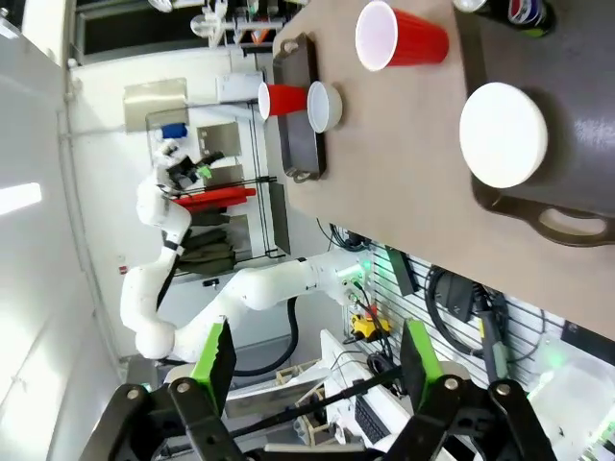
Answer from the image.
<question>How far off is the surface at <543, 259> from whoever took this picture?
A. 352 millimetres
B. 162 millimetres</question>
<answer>A</answer>
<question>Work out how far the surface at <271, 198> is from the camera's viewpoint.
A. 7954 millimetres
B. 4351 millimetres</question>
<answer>B</answer>
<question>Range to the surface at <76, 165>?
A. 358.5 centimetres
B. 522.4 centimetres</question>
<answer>A</answer>
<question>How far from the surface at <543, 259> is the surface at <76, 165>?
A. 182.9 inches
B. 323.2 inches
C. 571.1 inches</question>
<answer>A</answer>
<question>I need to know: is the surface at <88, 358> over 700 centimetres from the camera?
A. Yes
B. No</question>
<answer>B</answer>
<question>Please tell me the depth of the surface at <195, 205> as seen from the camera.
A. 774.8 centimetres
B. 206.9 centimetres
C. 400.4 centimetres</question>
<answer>C</answer>
